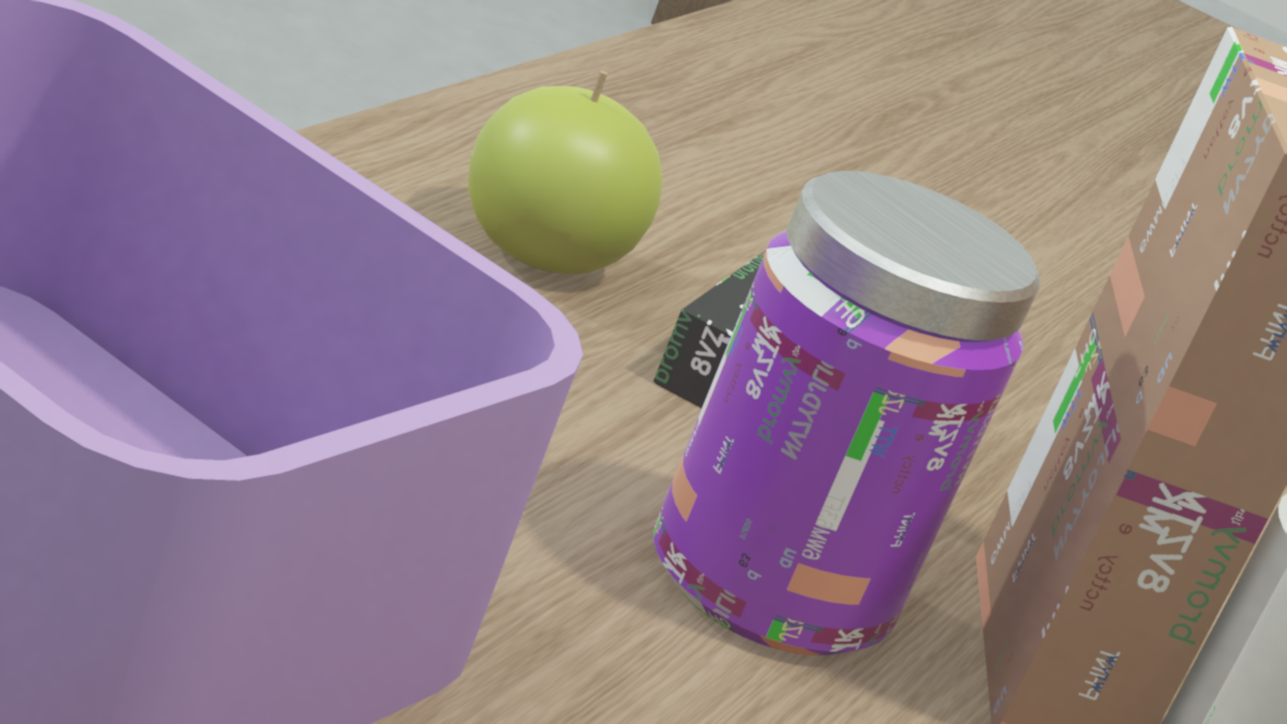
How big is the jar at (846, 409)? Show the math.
Physical span: about 12.7 cm
Opposite edges: (749, 638), (939, 194)
Span in pixels = sqrt((939 - 749)^2 + (638 - 194)^2) = 483 px
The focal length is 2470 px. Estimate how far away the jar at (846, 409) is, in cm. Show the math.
Depth = focal length * physical span / span in pixels = 2470 * 12.7 / 483 = 64.9 cm
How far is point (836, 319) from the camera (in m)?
0.611
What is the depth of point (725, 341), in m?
0.752
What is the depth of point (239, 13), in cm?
313.2
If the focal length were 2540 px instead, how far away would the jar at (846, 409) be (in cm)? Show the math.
Depth = focal length * physical span / span in pixels = 2540 * 12.7 / 483 = 66.8 cm
